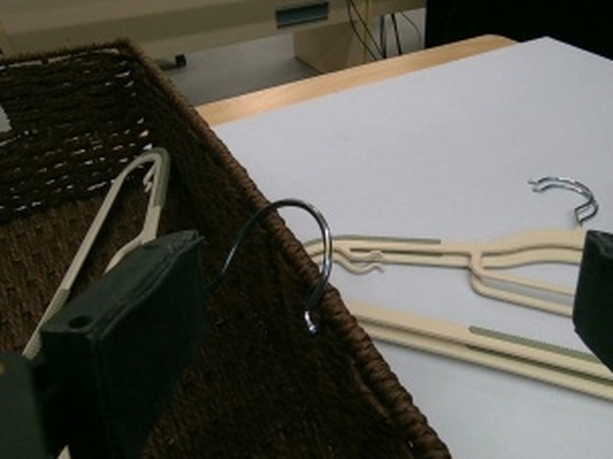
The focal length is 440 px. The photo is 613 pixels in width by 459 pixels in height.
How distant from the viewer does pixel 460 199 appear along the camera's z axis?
361 mm

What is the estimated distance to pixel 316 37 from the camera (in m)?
2.005

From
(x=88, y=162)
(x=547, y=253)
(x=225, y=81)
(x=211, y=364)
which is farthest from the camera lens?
(x=225, y=81)

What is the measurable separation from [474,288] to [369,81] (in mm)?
387

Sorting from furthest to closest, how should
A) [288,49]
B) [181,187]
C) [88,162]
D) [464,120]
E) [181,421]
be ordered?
1. [288,49]
2. [464,120]
3. [88,162]
4. [181,187]
5. [181,421]

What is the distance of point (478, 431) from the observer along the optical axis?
0.219 metres

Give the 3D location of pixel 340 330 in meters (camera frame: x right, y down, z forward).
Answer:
(0.010, 0.030, 0.128)

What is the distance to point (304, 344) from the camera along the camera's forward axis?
17.5 centimetres

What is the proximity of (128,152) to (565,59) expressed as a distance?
0.579 metres

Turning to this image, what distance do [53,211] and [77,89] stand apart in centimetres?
9.7

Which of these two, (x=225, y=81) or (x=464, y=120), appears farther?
(x=225, y=81)

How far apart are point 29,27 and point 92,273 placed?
4.071 ft

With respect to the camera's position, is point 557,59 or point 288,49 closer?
point 557,59

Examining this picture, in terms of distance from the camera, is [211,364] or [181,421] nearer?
[181,421]

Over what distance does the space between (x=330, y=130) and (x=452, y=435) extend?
0.320 meters

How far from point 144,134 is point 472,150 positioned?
29.9cm

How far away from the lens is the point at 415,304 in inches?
11.14

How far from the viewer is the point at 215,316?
28.1cm

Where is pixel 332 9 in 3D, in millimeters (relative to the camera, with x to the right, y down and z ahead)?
(100, -816, 1611)

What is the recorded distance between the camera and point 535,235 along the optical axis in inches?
12.65

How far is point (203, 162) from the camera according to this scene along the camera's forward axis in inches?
9.20

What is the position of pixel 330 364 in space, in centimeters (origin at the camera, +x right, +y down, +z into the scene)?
(0.8, 4.5, 14.7)

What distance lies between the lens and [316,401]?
201mm
